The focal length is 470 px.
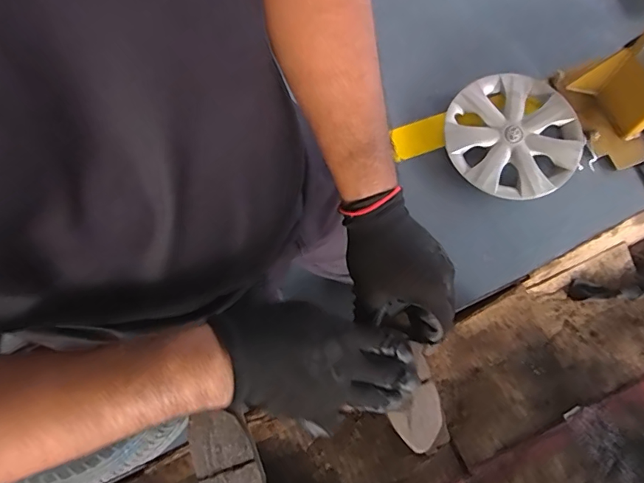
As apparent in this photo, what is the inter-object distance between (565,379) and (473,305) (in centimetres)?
12.7

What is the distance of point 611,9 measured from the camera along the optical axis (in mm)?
1569

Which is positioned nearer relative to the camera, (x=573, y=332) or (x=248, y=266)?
(x=248, y=266)

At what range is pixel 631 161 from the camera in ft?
4.584

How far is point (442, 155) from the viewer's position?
1.406 metres

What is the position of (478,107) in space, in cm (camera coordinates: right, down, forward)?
(48.2, -41.3, 142.1)

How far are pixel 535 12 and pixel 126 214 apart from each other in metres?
1.729

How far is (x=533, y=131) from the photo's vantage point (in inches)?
55.85

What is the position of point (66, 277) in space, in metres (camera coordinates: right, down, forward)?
(-0.156, 0.022, 0.307)

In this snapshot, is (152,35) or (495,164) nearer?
(152,35)

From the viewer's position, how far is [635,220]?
1.514 ft

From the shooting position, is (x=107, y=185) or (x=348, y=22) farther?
(x=348, y=22)

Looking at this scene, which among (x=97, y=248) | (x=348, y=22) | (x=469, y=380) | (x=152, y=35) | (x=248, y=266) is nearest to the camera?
(x=152, y=35)

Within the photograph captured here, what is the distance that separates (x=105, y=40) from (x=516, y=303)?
0.434 metres

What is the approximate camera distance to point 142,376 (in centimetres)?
32.2

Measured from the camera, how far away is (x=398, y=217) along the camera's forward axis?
409 mm

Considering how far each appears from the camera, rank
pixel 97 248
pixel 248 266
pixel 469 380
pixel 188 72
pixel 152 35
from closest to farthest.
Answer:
pixel 152 35 < pixel 188 72 < pixel 97 248 < pixel 248 266 < pixel 469 380

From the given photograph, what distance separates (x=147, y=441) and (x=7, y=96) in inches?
42.69

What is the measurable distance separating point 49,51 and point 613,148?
1.609 meters

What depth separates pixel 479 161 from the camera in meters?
1.386

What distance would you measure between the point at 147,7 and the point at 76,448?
0.266 meters

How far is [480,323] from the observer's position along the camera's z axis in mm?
485

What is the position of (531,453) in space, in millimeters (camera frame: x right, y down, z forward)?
(207, 210, 452)
